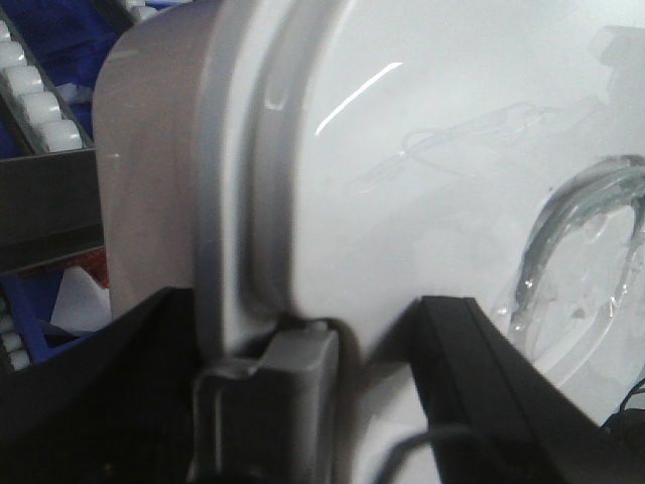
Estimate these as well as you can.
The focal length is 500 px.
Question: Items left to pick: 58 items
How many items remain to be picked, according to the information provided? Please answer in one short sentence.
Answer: There are 58 items left to pick.

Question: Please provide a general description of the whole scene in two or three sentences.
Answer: A large, pale, glossy object with a rounded rim fills most of the view, seen from very close range. Dark, blurred parts, apparently belonging to the gripper, extend across the bottom. At the left, metal rails with rows of small white rollers can be seen alongside blue surfaces.

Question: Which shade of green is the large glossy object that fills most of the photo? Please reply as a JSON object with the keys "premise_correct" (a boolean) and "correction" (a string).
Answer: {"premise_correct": false, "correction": "The large glossy object is not green; it is whitish grey."}

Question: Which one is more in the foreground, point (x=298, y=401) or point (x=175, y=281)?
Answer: Point (x=298, y=401)

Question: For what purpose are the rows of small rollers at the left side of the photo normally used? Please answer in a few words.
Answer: Letting goods roll along smoothly.

